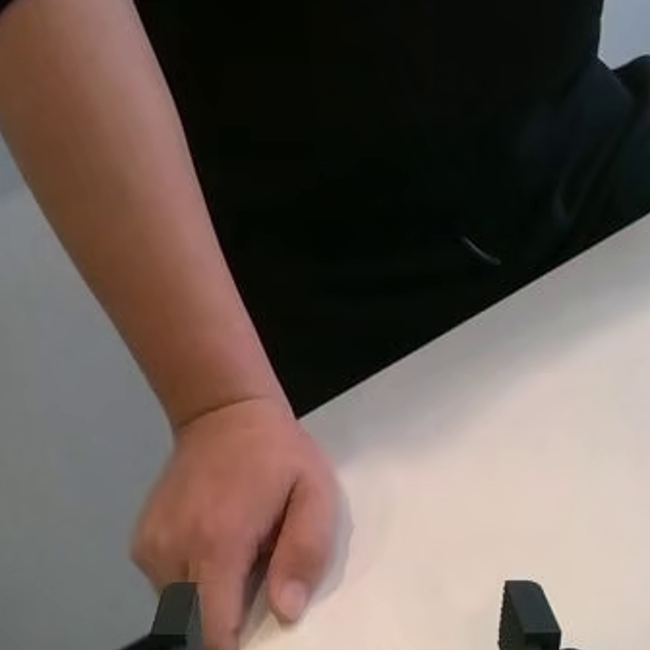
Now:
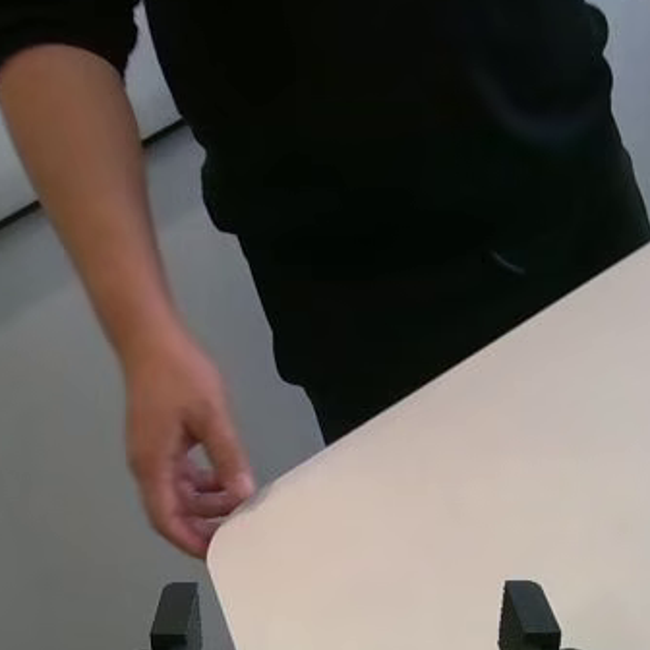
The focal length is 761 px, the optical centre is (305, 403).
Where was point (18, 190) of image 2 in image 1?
hidden
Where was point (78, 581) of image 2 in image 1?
[38, 493]
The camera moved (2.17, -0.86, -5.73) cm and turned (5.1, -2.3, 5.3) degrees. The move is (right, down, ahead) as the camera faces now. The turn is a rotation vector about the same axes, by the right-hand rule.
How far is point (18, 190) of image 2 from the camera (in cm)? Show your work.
Match in image 1: hidden, so can't triangulate
Depth by eye: about 123.3 cm
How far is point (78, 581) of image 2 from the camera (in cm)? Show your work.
Match in image 1: (38, 493)
Lens distortion: small
Without the rotation = (38, 493) rotated by (-5.1, 2.3, -5.3) degrees = (80, 584)
Parallax in y = 584 - 581 = 3 px, too small to triangulate
Depth by eye: about 151.4 cm
